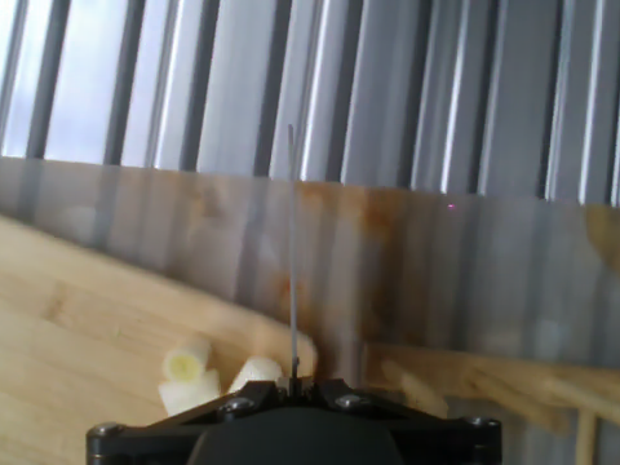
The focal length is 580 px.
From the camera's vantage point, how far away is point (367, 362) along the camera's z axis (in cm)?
31.8

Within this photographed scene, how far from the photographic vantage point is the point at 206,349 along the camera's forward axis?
0.286 metres

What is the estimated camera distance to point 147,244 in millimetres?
312

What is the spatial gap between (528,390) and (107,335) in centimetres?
22.2

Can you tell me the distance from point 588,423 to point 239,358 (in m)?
0.195

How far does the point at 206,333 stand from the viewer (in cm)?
29.5

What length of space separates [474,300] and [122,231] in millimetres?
196

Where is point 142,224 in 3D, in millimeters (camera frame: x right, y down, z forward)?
(-90, -5, 312)

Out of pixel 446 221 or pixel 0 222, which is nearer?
pixel 0 222

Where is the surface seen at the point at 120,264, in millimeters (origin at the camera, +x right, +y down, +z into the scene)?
(-96, 16, 296)

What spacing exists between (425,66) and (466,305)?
137 mm

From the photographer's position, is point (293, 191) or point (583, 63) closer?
point (293, 191)

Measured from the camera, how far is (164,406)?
0.956 feet

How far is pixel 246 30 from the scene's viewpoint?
32.5 centimetres

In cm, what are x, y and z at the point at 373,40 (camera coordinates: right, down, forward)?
(3.6, -10.9, 33.1)

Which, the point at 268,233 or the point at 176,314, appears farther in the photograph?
the point at 268,233

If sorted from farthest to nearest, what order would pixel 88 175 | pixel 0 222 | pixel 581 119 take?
pixel 581 119, pixel 88 175, pixel 0 222

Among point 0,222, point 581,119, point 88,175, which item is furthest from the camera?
point 581,119

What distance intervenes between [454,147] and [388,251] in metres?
0.070

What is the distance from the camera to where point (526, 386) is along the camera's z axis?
31.6 cm

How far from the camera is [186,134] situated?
319mm

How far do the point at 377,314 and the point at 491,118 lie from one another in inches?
5.10

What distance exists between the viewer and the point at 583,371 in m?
0.322
